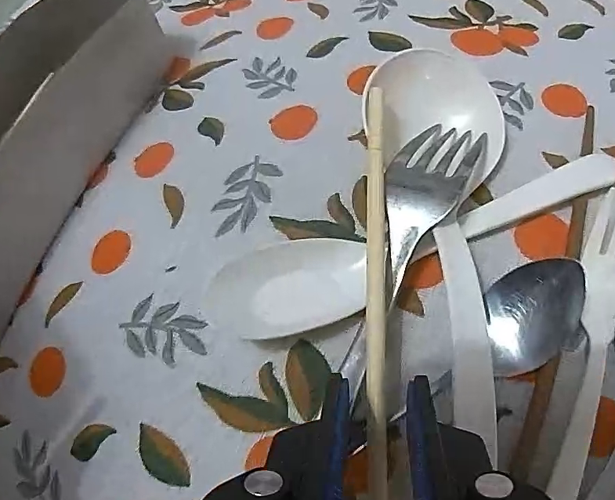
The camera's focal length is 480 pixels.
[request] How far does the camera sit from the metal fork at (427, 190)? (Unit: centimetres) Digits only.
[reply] 14.9
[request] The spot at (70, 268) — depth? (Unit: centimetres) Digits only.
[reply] 19.7
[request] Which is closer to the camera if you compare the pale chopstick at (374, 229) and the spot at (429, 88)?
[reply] pale chopstick at (374, 229)
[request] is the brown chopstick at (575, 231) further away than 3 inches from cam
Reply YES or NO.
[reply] YES
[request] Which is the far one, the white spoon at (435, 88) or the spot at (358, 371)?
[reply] white spoon at (435, 88)
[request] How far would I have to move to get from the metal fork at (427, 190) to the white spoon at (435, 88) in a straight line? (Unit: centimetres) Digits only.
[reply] 4.9
